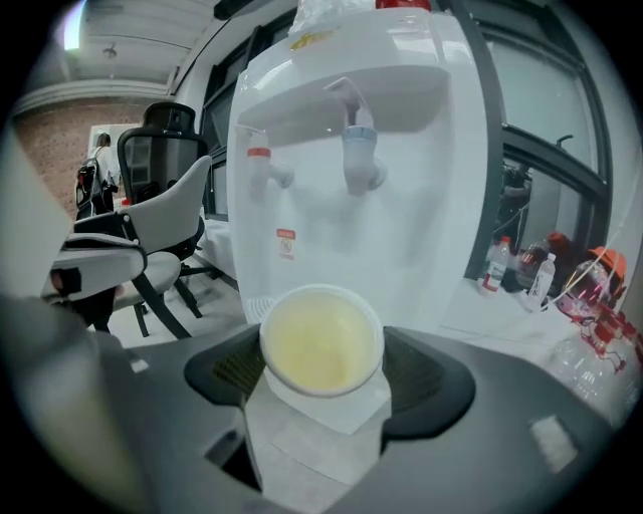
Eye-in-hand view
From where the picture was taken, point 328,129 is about 13.6 centimetres away.
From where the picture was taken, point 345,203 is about 15.6 centimetres away.
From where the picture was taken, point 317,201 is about 17.0 centimetres away.
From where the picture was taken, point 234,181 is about 18.7 centimetres away.
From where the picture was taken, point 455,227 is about 9.5 centimetres away.
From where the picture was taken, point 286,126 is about 15.3 centimetres away.
